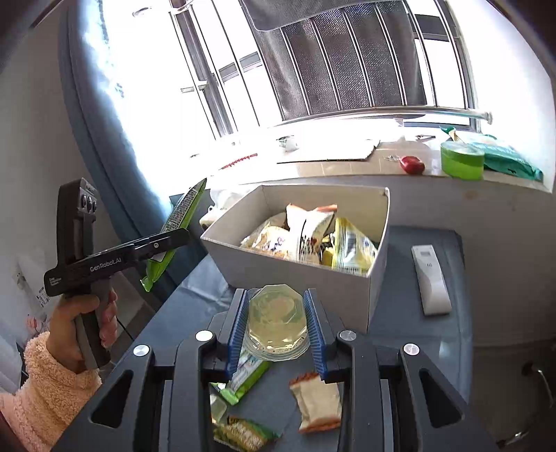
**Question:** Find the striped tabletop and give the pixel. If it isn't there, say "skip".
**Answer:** skip

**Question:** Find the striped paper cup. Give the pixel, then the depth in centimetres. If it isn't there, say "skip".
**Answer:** skip

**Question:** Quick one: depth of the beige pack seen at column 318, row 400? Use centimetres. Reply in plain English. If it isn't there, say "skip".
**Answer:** The camera sees the beige pack seen at column 318, row 400 at a depth of 18.8 cm.

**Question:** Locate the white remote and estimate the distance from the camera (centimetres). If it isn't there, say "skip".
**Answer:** column 431, row 277, 25.5 cm

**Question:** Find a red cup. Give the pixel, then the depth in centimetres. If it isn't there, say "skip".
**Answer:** skip

